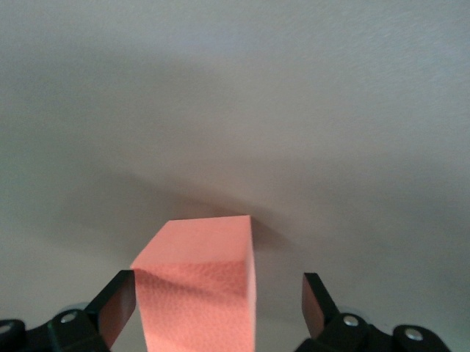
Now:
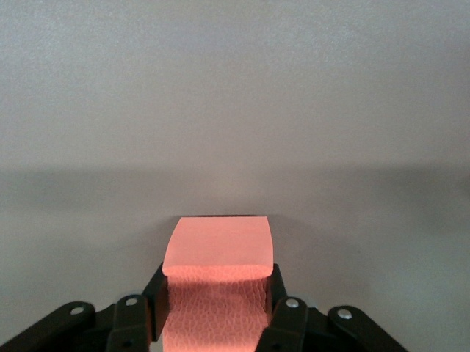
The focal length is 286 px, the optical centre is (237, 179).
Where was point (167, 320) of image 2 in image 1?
moved
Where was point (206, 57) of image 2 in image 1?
[341, 97]
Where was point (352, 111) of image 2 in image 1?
[456, 207]
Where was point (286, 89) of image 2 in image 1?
[404, 161]
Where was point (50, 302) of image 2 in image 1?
[78, 255]
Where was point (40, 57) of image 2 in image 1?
[163, 24]
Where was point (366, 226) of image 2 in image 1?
[404, 308]
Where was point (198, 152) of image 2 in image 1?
[283, 184]
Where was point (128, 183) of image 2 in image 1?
[199, 184]
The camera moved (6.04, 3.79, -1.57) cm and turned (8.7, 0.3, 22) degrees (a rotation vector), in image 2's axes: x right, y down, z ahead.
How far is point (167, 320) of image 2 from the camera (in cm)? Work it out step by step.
Match in image 1: it moved, so can't triangulate
Depth by eye ≈ 14.0 cm
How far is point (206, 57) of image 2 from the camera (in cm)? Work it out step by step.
Match in image 1: (341, 97)
Lens distortion: small
Corrected for the turn = (341, 97) rotated by (-8.7, -0.3, -22) degrees = (307, 111)
Disparity in x = 307 - 206 = 101 px
Pixels from centre = 307 - 237 = 70 px
Depth = (focal length · move right - pixels from centre · move ahead) / disparity = (286 · 6.04 - 70 · (-1.57)) / 101 = (1727.44 - (-109.9)) / 101 = 1837.34 / 101 = 18.2 cm
